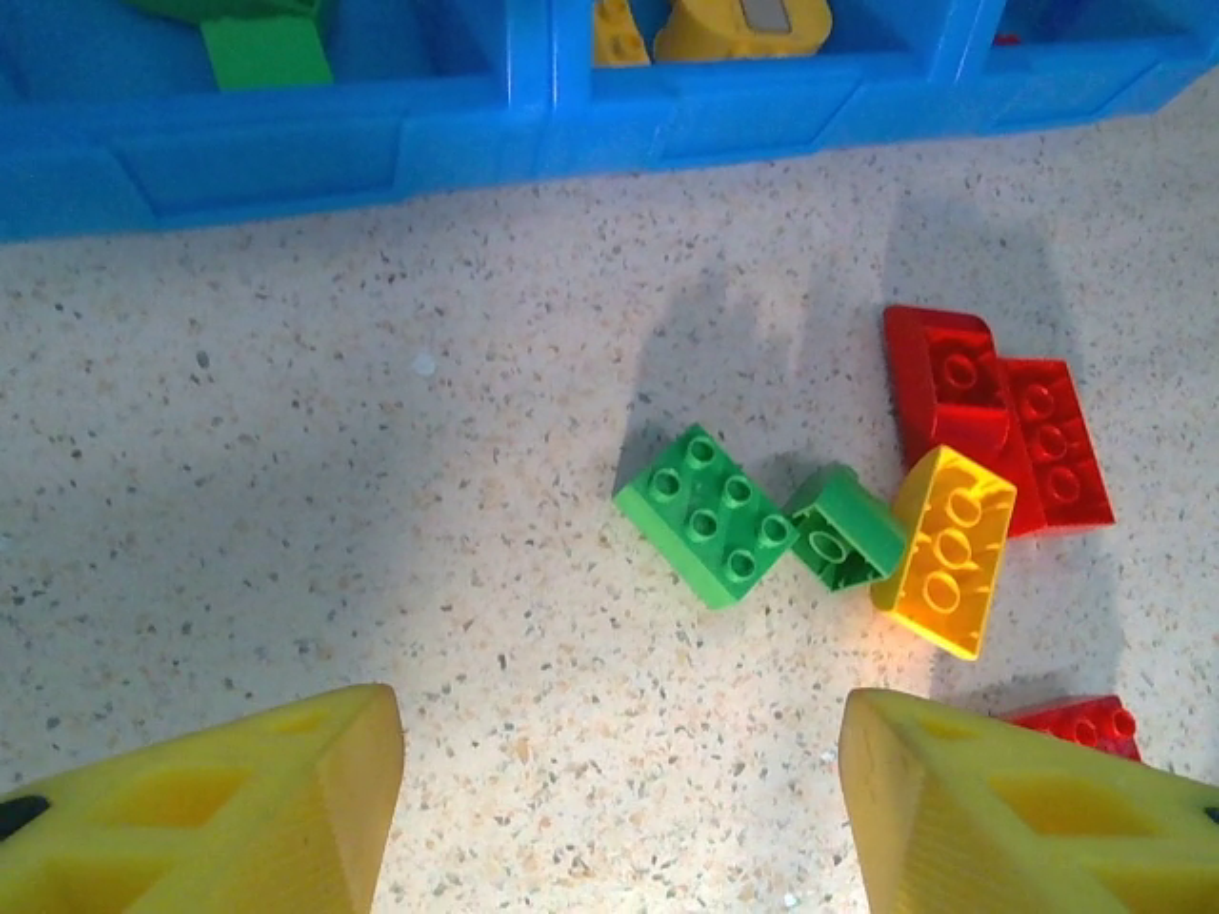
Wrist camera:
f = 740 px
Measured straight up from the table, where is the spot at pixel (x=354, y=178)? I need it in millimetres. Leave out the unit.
37
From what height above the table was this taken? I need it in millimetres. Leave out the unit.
220
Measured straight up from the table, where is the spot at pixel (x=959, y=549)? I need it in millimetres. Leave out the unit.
20
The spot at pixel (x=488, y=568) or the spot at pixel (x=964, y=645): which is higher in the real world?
spot at pixel (x=964, y=645)
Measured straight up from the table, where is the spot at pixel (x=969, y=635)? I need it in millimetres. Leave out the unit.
22
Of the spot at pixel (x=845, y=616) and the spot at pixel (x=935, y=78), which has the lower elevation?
spot at pixel (x=845, y=616)
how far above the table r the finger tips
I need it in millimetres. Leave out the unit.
125
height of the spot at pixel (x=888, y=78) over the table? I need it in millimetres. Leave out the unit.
56
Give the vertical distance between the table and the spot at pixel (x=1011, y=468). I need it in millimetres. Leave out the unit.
18
